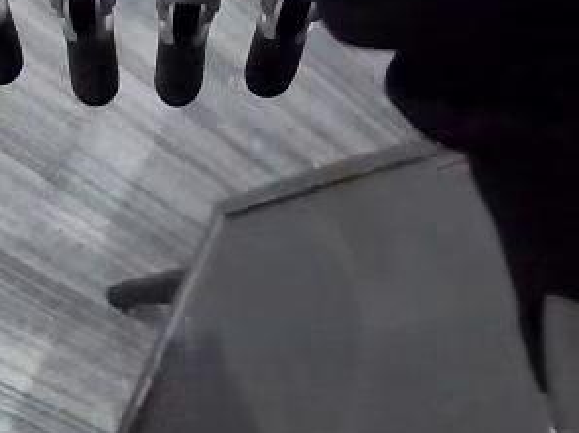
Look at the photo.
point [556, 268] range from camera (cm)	7.0
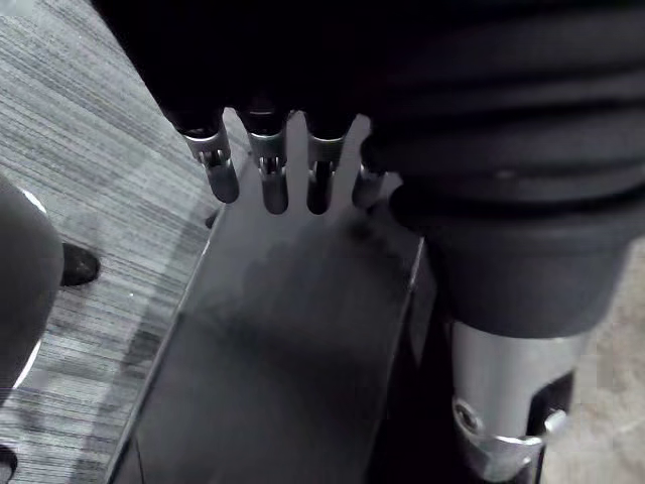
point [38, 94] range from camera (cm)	49.3
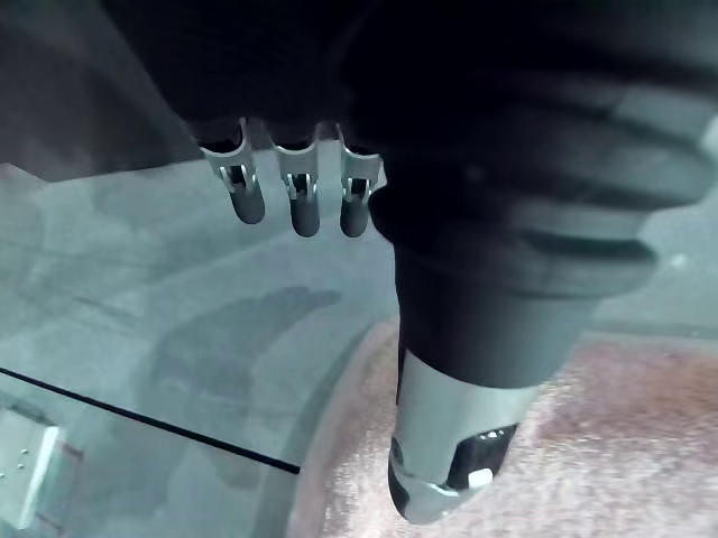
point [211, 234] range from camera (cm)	27.1
